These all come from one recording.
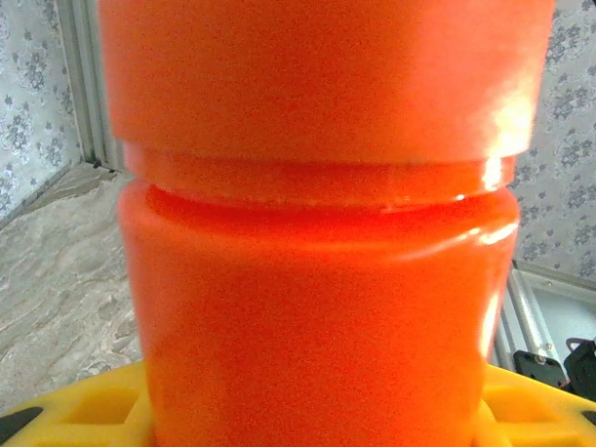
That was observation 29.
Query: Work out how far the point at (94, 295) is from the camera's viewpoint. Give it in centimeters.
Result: 47.7 cm, roughly.
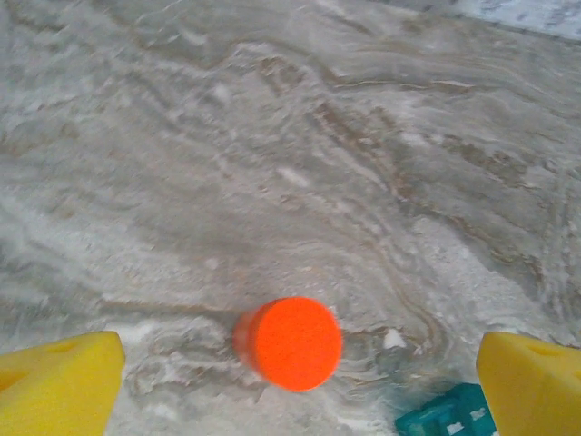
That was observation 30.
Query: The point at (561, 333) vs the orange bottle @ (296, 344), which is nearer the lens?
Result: Pretty sure it's the orange bottle @ (296, 344).
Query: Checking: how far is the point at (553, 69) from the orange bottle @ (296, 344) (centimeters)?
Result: Around 57.1 cm, point to point.
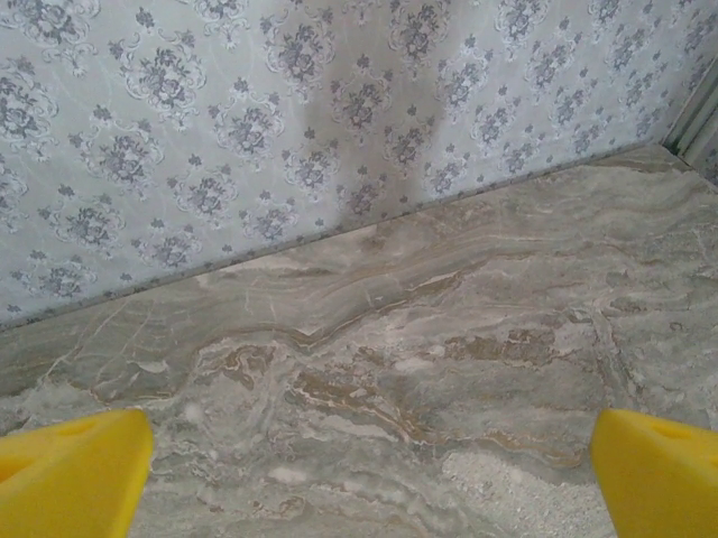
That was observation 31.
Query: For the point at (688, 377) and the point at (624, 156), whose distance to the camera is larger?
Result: Probably the point at (624, 156).
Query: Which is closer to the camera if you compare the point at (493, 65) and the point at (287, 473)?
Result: The point at (287, 473), by the look of it.
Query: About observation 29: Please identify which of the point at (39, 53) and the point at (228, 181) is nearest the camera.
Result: the point at (228, 181)
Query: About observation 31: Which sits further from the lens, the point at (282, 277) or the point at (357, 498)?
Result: The point at (282, 277) sits farther back.
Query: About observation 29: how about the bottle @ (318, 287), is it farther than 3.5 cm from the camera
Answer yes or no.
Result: yes
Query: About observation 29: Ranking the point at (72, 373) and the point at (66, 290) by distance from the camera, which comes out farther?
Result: Probably the point at (66, 290).
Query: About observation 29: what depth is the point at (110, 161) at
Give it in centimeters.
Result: That's 71.4 cm.
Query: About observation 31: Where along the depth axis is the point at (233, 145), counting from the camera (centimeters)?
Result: The camera is 42.9 cm from the point at (233, 145).
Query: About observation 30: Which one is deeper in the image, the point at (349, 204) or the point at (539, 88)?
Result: The point at (539, 88).
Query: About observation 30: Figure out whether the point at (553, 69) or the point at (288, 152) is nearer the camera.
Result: I'd say the point at (288, 152).
